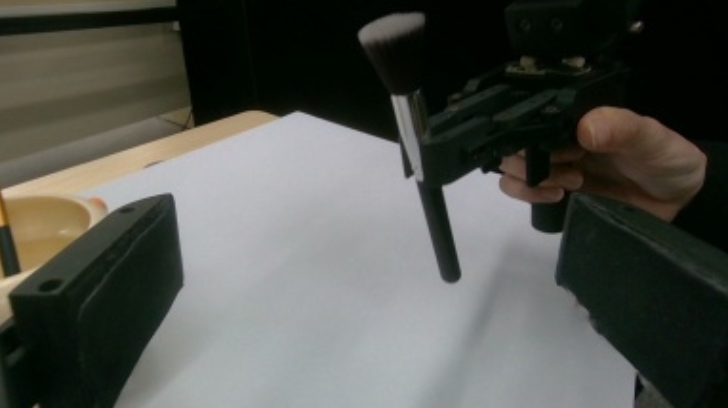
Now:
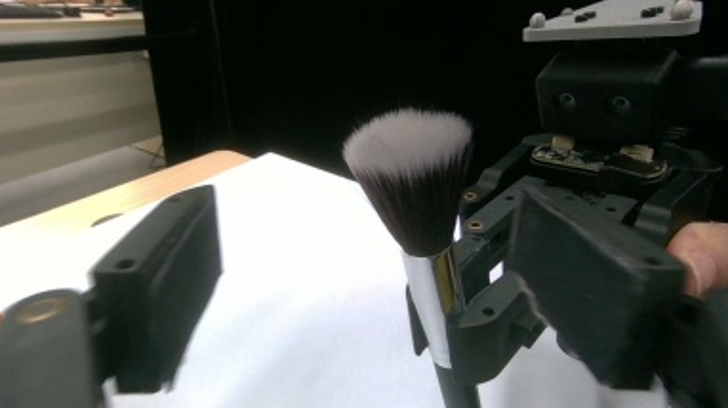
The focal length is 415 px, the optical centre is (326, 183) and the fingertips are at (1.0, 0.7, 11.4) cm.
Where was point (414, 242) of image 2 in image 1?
[396, 83]
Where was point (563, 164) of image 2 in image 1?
[523, 73]
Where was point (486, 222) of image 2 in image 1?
[461, 106]
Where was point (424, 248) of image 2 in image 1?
[403, 88]
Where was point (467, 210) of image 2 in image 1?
[452, 102]
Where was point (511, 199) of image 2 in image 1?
[483, 95]
